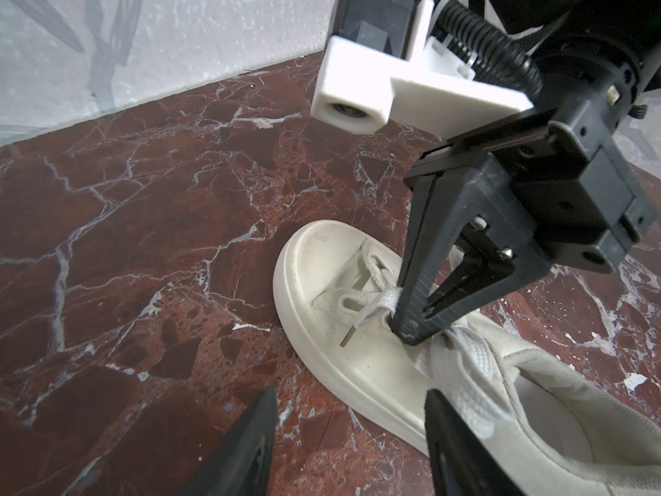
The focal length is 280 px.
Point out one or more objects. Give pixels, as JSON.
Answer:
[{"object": "lace", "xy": [379, 303]}]

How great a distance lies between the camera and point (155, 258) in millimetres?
238

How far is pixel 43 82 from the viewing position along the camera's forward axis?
0.307 meters

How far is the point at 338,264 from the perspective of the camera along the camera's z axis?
0.649ft

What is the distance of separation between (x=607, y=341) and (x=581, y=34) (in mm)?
259

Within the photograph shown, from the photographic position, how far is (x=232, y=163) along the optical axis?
12.13 inches

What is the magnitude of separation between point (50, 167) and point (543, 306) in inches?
18.87

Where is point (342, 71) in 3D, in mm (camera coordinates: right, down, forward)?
(5, -61, 103)

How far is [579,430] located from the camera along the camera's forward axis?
15.6 cm

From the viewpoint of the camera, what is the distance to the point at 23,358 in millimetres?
190

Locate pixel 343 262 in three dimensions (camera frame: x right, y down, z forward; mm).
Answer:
(10, 10, 199)

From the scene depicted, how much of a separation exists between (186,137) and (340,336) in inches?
10.75

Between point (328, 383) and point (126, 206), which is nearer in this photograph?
point (328, 383)

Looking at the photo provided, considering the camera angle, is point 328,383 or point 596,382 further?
point 596,382

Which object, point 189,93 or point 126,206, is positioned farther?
point 189,93

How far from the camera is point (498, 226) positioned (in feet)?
0.398

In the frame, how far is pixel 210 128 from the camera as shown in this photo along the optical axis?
33.5 cm
